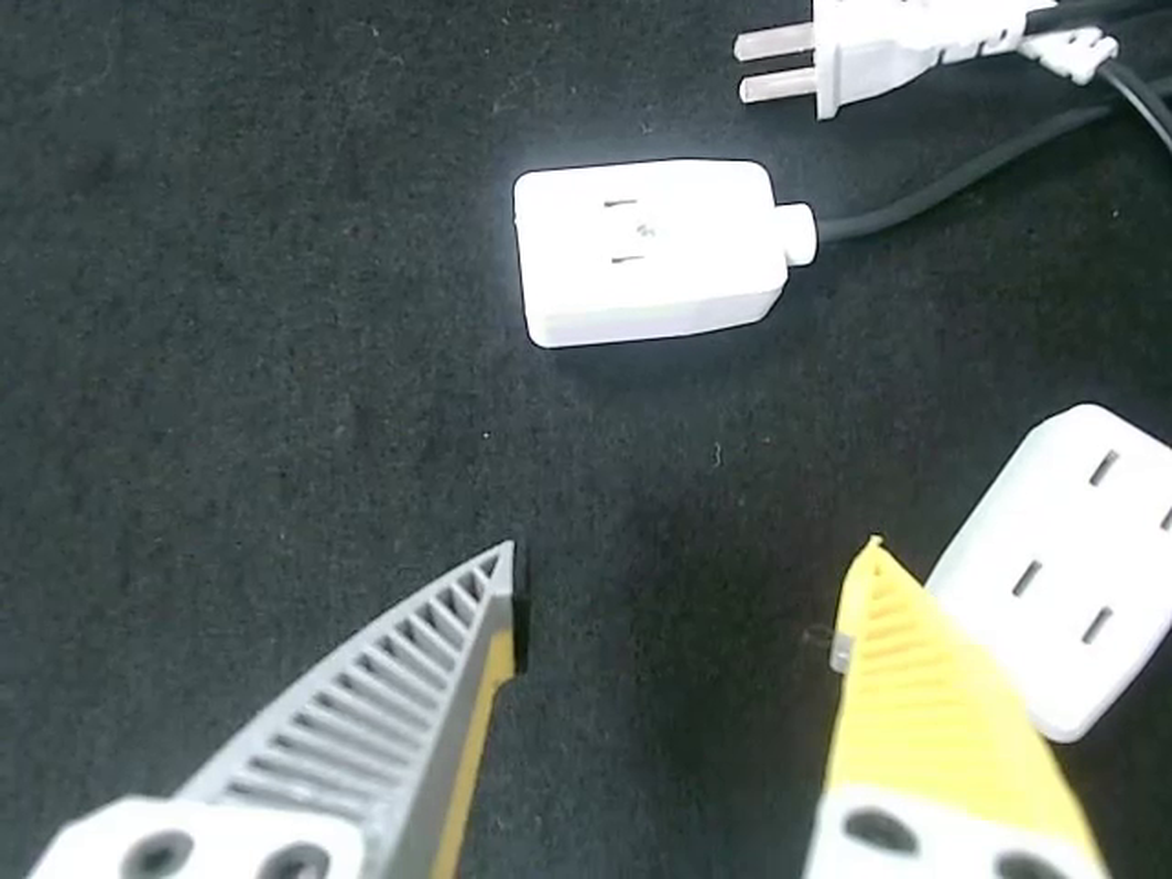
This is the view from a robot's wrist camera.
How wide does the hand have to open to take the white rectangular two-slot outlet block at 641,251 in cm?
About 3.3 centimetres
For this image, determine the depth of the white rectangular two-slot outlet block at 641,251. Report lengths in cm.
About 15.3 centimetres
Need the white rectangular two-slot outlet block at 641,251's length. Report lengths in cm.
About 5.6 centimetres
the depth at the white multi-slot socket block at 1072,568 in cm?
About 13.0 centimetres
